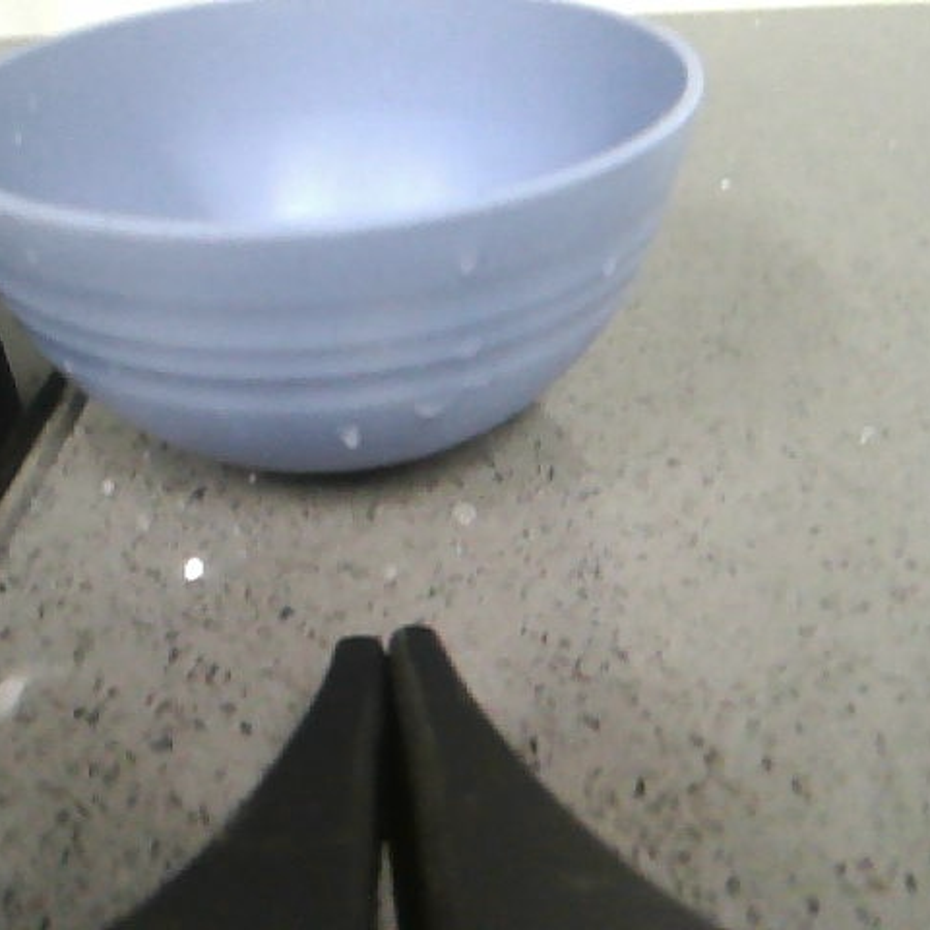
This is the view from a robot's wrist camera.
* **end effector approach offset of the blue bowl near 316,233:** 3.5 cm.
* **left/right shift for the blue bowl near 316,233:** 1.1 cm left.
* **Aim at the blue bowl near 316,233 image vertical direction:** Up.
